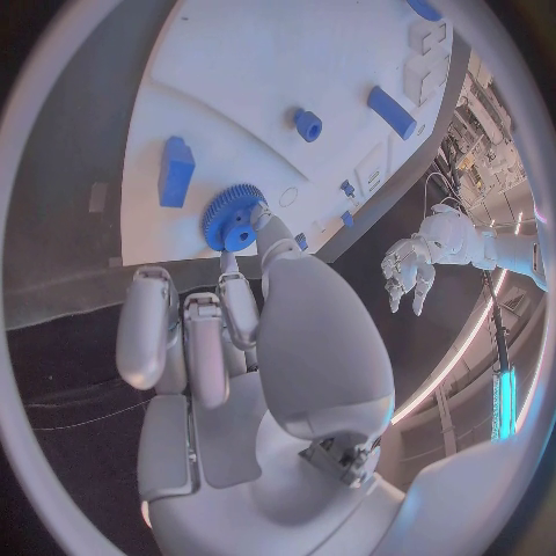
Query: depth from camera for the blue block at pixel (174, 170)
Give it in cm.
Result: 5.3 cm, roughly.
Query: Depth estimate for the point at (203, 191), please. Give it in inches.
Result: It's roughly 3.8 in from the lens.
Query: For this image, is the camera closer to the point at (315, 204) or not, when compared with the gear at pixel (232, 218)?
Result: Nope.
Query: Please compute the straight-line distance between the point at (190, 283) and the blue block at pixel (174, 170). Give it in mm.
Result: Close to 150 mm.
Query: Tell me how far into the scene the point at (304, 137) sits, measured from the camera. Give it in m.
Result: 0.074 m or so.
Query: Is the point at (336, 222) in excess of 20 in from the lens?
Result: Nope.
